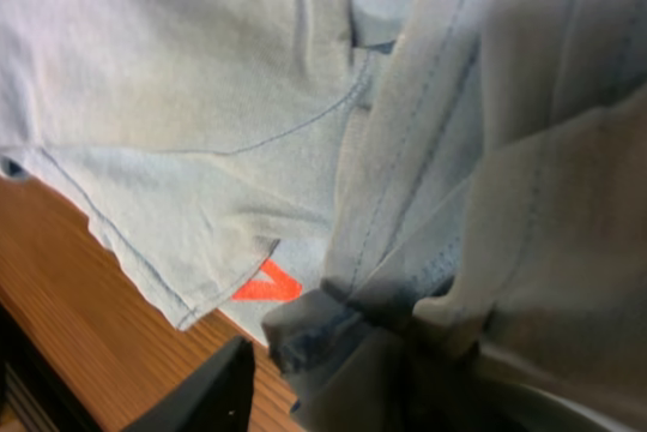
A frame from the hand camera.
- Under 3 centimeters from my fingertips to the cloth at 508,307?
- No.
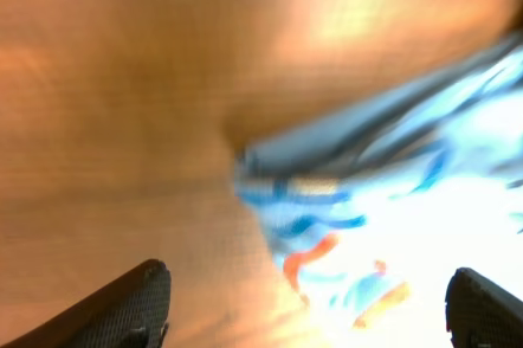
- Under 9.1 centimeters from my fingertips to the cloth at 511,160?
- No.
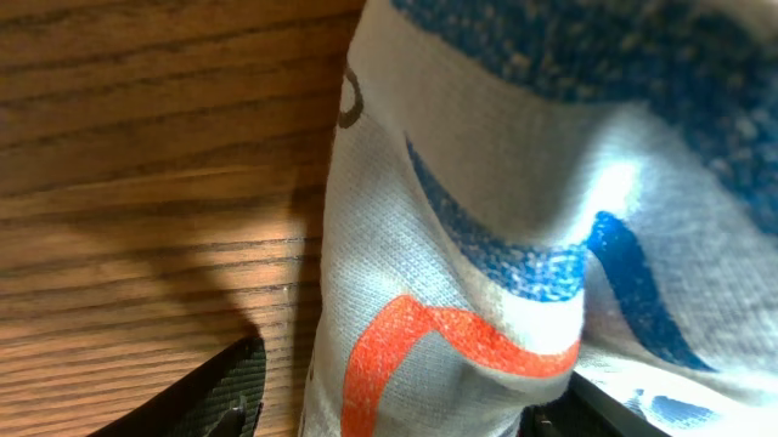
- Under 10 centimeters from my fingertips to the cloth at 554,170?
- Yes.
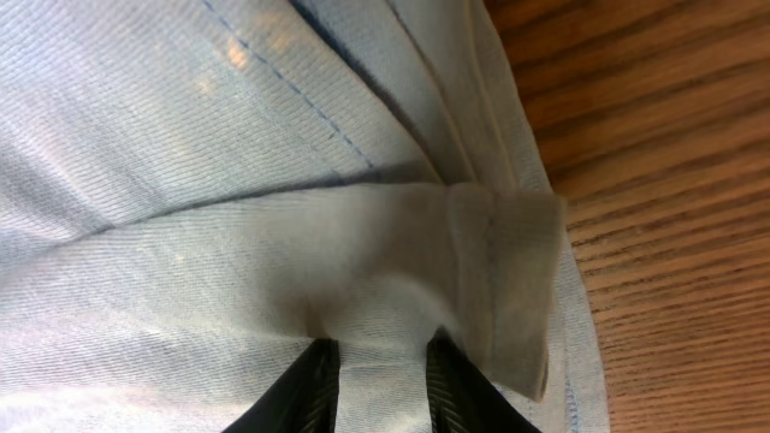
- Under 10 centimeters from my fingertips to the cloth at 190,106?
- Yes.
